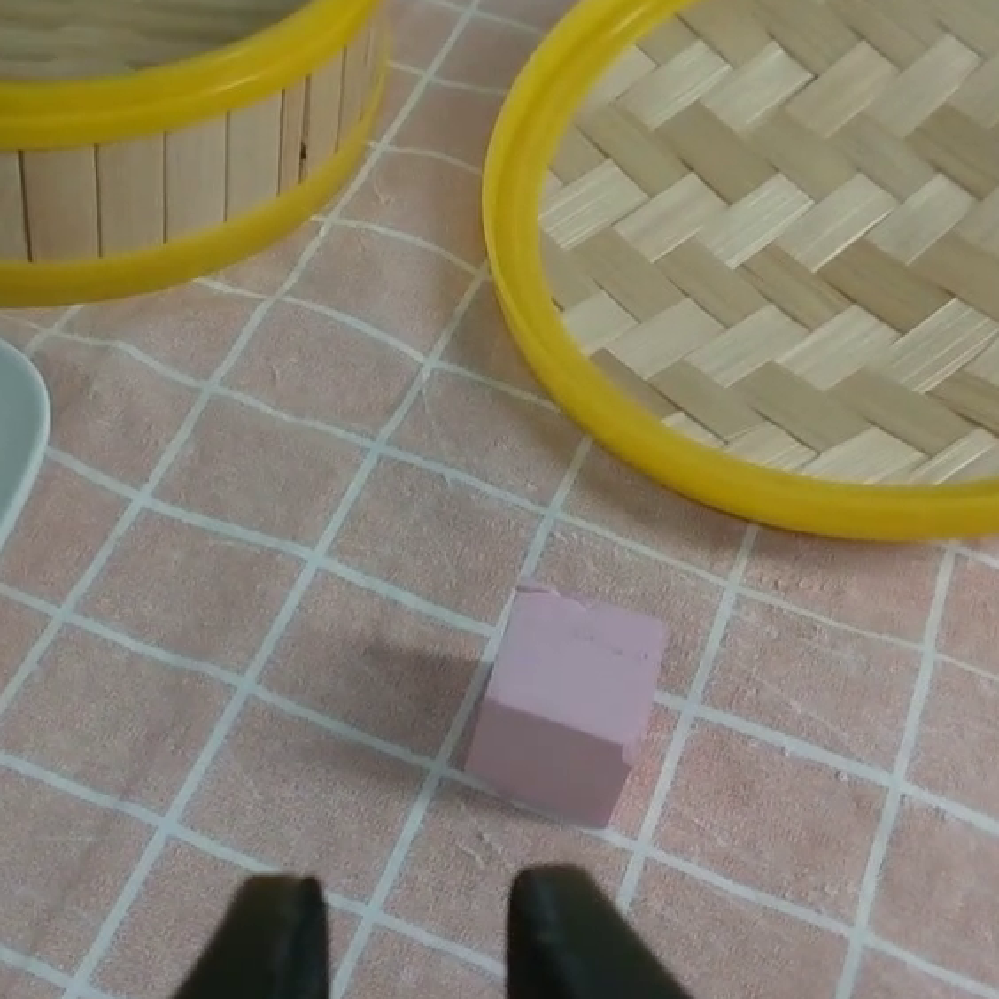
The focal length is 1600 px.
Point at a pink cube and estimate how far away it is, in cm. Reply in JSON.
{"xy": [583, 647], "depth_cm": 34.5}
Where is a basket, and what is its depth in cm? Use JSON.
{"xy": [23, 124], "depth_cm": 40.1}
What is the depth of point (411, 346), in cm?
44.7
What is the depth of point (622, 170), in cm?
48.0
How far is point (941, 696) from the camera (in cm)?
38.4
